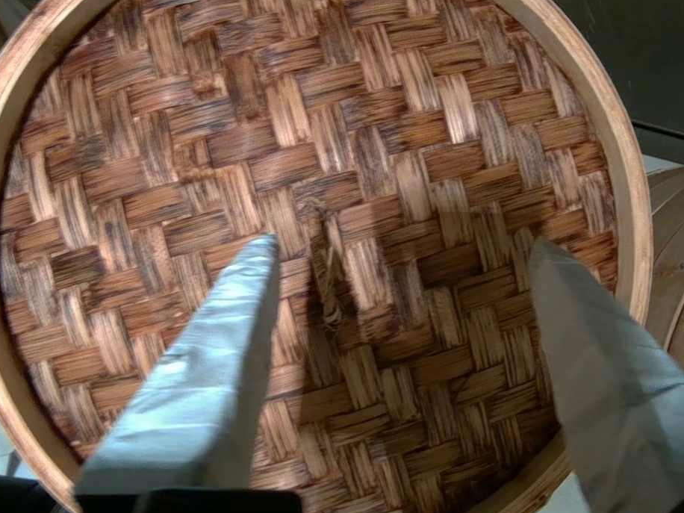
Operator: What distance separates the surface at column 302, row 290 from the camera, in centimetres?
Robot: Around 18.2 cm.
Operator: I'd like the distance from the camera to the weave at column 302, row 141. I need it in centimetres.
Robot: The camera is 17.8 cm from the weave at column 302, row 141.
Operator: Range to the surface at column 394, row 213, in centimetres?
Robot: About 18.0 cm from the camera.
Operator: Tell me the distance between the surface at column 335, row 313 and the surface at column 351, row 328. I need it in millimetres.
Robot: Best guess: 8 mm.
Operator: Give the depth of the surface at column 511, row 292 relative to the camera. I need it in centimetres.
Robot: The camera is 18.6 cm from the surface at column 511, row 292.
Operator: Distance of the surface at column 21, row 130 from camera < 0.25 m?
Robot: yes
